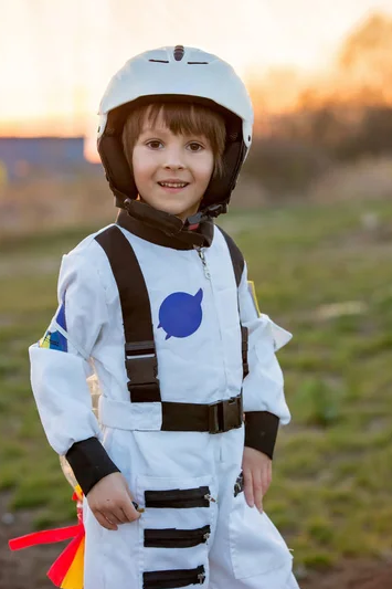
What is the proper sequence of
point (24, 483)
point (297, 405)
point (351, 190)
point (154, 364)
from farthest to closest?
point (351, 190)
point (297, 405)
point (24, 483)
point (154, 364)

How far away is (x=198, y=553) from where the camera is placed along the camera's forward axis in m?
2.23

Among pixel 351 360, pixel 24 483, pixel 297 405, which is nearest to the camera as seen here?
pixel 24 483

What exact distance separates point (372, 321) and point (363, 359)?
130 centimetres

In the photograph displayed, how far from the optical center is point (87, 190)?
1628 cm

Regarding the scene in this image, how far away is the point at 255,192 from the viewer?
21.0 metres

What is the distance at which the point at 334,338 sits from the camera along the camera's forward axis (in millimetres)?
7786

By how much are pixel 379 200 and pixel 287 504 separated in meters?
15.8

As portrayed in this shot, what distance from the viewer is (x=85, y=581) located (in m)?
2.25

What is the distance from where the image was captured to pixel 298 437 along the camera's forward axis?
17.7ft

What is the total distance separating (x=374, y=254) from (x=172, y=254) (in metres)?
10.6

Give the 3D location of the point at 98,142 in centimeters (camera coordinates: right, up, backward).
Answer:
(-26, 40, -233)

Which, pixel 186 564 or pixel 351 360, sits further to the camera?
pixel 351 360

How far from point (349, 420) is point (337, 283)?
484 cm

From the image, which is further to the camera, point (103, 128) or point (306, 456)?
point (306, 456)

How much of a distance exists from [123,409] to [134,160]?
25.0 inches

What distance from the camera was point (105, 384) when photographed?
2.27 m

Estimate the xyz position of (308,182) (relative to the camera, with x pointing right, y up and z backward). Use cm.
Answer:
(272, 269, -2139)

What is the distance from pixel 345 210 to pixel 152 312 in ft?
54.0

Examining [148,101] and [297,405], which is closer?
[148,101]

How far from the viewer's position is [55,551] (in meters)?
4.10

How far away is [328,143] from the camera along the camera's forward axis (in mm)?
20677

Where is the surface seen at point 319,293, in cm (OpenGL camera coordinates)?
(138, 1, -991)
